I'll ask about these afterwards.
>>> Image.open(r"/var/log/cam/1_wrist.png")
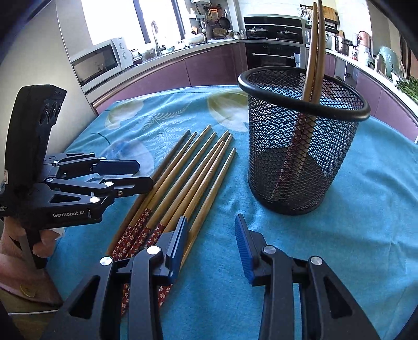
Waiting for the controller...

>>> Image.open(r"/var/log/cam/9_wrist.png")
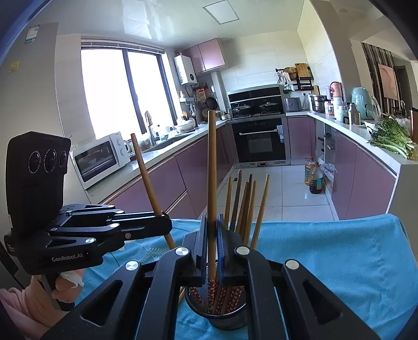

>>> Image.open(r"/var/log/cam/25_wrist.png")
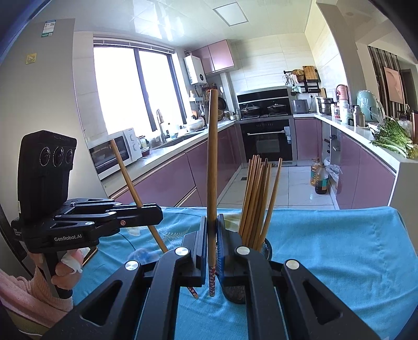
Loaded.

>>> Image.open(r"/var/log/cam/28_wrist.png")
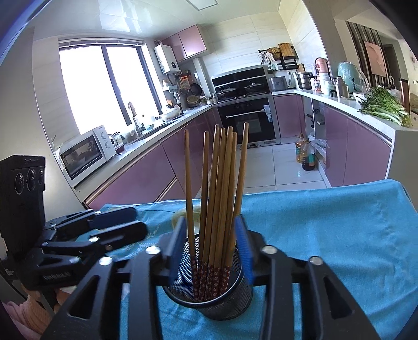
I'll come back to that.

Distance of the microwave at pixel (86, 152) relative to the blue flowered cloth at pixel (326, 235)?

around 44.4 inches

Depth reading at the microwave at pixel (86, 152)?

around 29.8 inches

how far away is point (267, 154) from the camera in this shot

around 81.7 inches

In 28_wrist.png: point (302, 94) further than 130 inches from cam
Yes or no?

no

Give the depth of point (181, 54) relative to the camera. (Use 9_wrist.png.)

around 76.4 inches

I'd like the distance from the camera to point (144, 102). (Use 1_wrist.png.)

around 13.1 inches

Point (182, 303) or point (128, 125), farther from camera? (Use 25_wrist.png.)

point (128, 125)

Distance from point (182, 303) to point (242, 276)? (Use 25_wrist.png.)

around 9.5 inches

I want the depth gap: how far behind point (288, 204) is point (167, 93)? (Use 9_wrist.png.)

around 26.6 inches

